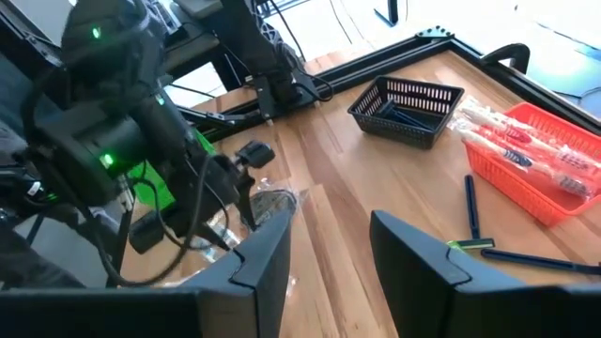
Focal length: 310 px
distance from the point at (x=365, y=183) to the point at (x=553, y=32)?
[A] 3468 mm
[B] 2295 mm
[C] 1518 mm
B
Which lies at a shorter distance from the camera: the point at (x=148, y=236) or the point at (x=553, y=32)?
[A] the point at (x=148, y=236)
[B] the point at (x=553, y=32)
A
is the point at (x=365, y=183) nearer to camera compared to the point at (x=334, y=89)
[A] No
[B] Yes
B
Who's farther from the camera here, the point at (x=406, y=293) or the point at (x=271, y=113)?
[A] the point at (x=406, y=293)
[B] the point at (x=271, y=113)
B
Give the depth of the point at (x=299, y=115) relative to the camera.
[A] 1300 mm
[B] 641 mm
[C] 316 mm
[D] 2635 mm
B
